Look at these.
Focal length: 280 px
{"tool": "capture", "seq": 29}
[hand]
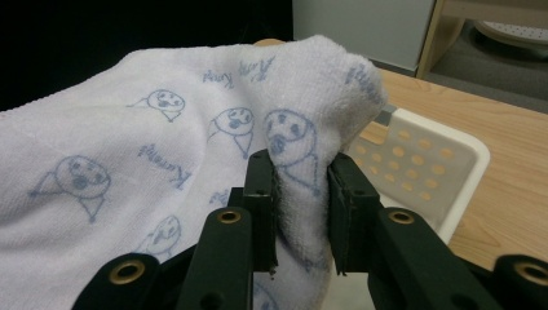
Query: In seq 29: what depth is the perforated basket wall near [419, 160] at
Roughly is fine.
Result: 21 cm.
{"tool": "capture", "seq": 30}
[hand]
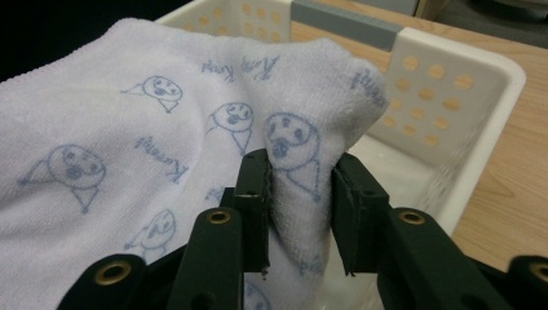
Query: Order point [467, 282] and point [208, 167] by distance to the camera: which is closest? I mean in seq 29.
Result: Point [467, 282].
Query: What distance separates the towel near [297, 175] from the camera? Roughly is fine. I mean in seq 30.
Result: 9 cm.
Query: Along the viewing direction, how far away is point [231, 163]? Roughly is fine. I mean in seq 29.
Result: 10 cm.
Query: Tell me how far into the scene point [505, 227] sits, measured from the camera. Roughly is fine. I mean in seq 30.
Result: 17 cm.
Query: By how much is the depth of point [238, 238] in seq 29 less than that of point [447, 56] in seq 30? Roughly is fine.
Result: 9 cm.
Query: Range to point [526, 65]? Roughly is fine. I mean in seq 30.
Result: 26 cm.
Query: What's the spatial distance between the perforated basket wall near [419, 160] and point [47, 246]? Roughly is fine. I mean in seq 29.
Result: 22 cm.
